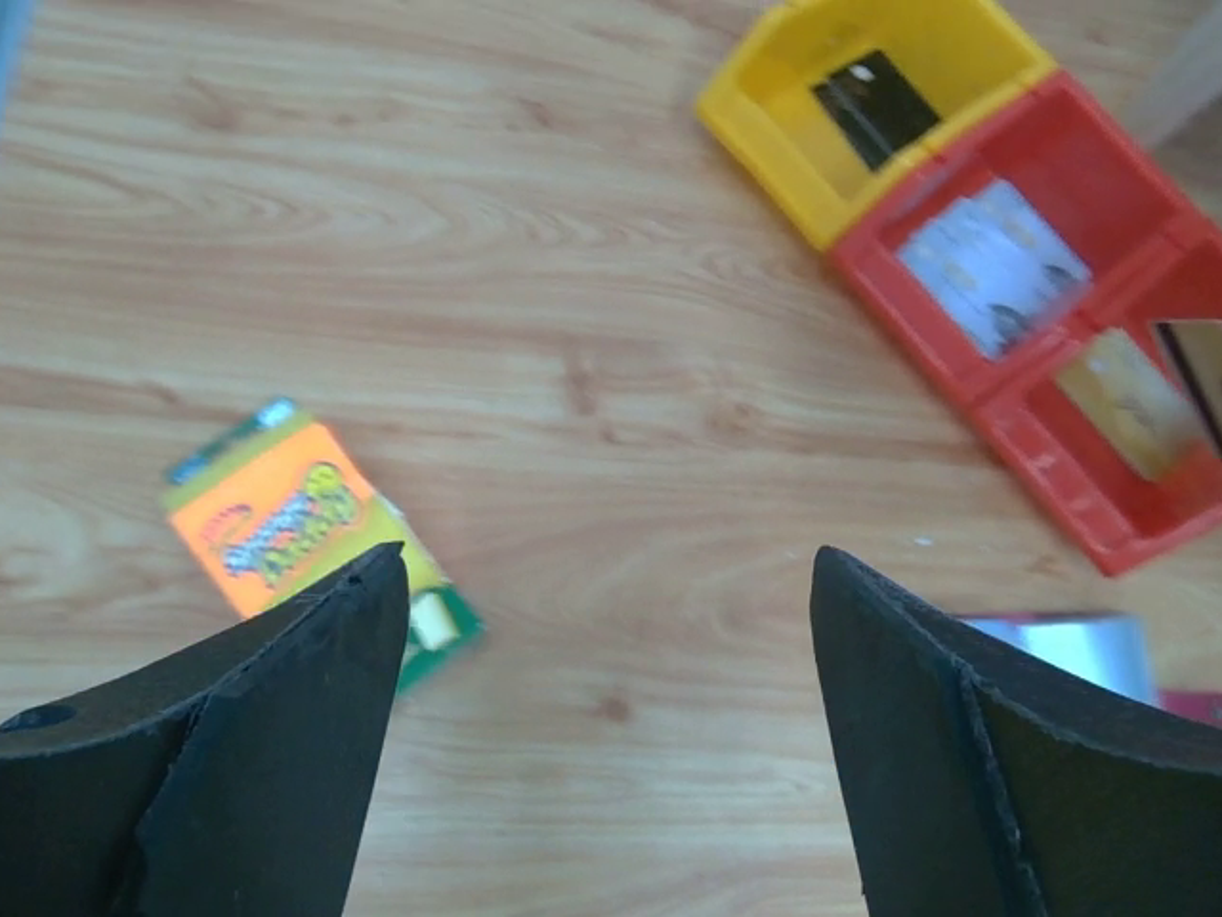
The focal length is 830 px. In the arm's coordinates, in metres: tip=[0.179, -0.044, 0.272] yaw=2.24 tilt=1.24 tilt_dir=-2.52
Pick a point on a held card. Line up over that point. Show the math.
Held card: pixel (1215, 392)
Going straight down, the gripper lands at: (531, 689)
Error right in the image ≈ 0.319 m
Error up in the image ≈ 0.137 m
Image right, in the arm's axes = (cos(yaw), sin(yaw)) = (cos(2.24), sin(2.24)) = (-0.620, 0.784)
Image up, in the arm's axes = (-sin(yaw), cos(yaw)) = (-0.784, -0.620)
Move = error right · image right + error up · image up = 0.319 · (-0.620, 0.784) + 0.137 · (-0.784, -0.620) = (-0.305, 0.165) m
Goal = tip + move = (0.179, -0.044) + (-0.305, 0.165) = (-0.126, 0.121) m
Distance to move = √((-0.305)² + 0.165²) = 0.347 m
Lined up before moving (within 0.02 m)? 0.347 ≥ 0.02, so no
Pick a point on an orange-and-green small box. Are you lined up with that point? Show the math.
Orange-and-green small box: pixel (293, 535)
Going straight down, the gripper lands at: (531, 689)
Error right in the image ≈ -0.103 m
Error up in the image ≈ 0.052 m
Image right, in the arm's axes = (cos(yaw), sin(yaw)) = (cos(2.24), sin(2.24)) = (-0.620, 0.784)
Image up, in the arm's axes = (-sin(yaw), cos(yaw)) = (-0.784, -0.620)
Move = error right · image right + error up · image up = -0.103 · (-0.620, 0.784) + 0.052 · (-0.784, -0.620) = (0.023, -0.113) m
Goal = tip + move = (0.179, -0.044) + (0.023, -0.113) = (0.202, -0.157) m
Distance to move = √(0.023² + (-0.113)²) = 0.115 m
Lined up (within 0.02 m)? 0.115 ≥ 0.02, so no
